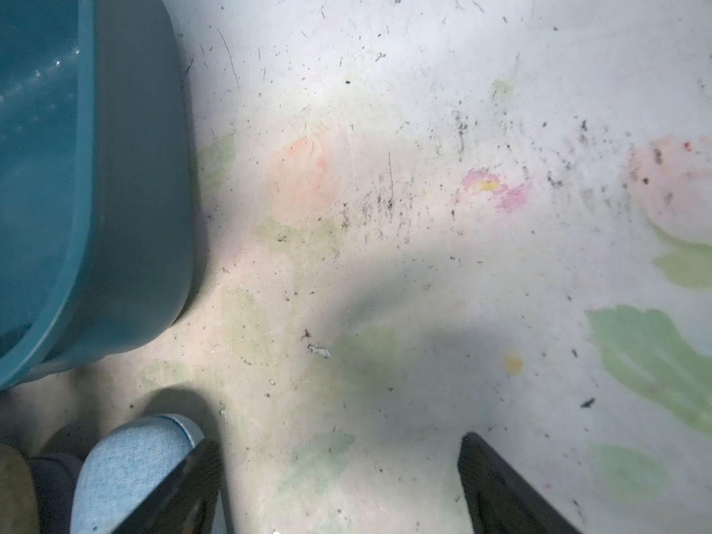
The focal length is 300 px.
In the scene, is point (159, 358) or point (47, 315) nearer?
point (47, 315)

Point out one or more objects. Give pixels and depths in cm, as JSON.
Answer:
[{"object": "light blue case", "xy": [133, 467], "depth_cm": 11.8}]

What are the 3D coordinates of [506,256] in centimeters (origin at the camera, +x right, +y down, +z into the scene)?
(6.2, -0.4, 13.1)

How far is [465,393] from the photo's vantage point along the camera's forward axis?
0.12 m

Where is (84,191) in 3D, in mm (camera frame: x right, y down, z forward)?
(-88, -23, 90)

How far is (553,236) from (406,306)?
64 millimetres

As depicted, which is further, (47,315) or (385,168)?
(385,168)

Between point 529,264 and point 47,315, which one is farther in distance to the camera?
point 529,264

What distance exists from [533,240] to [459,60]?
0.09 meters

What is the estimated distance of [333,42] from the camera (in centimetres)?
17.1

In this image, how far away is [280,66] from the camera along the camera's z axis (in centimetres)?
17.6

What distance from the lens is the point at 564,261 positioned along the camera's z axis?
0.415ft

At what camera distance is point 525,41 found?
147 millimetres

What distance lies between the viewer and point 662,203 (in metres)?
0.12

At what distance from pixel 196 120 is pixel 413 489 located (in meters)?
0.22

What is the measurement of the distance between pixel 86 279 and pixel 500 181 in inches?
6.30

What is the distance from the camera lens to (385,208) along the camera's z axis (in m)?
0.15

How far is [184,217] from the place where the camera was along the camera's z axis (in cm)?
14.4
